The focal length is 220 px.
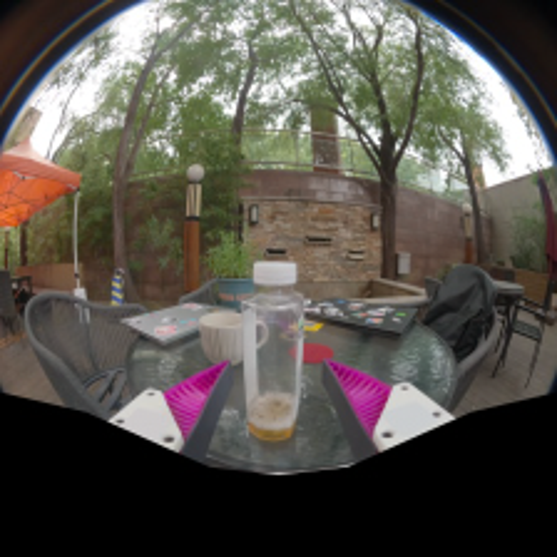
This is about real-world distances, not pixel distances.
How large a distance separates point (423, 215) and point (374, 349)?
468.2cm

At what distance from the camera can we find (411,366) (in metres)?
0.33

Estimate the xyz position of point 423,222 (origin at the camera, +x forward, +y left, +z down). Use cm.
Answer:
(380.0, -309.6, -116.6)

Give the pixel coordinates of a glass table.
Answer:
[150, 374]

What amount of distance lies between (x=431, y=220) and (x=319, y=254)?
2855 mm

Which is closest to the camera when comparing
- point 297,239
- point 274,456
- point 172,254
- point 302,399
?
point 274,456

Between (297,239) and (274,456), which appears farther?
(297,239)

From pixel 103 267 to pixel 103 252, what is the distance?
10.36 inches

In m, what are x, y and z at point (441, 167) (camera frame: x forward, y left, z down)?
(3.656, -3.995, -2.695)

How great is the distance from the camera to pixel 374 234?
3.69m

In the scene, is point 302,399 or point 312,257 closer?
point 302,399

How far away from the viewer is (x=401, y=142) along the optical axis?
3038mm

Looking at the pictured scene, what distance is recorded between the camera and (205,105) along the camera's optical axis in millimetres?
2587

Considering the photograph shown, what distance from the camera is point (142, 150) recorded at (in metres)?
2.59

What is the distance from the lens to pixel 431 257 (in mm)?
3946

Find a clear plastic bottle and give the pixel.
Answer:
(274, 361)

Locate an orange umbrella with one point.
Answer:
[31, 180]

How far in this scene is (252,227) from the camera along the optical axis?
3.38 metres

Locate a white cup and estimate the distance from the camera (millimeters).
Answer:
(227, 331), 364 millimeters

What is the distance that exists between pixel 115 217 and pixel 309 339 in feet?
11.96

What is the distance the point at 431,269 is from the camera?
13.086 feet
